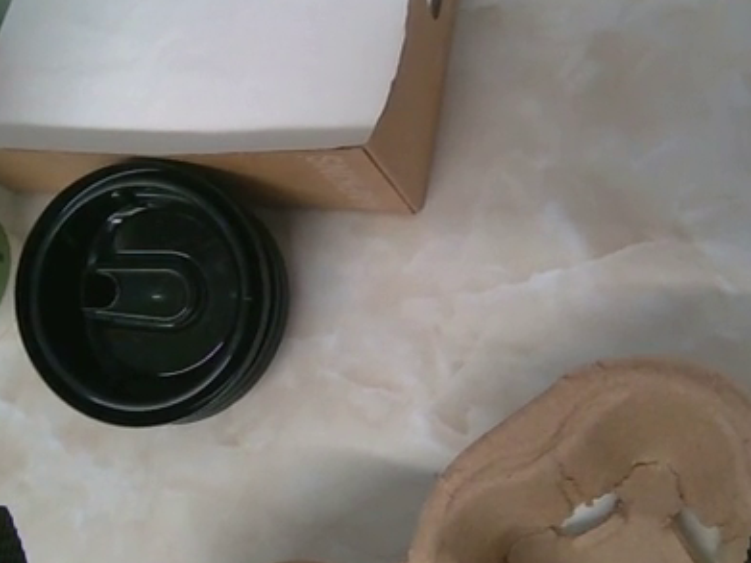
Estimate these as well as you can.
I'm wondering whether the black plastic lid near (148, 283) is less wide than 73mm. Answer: No.
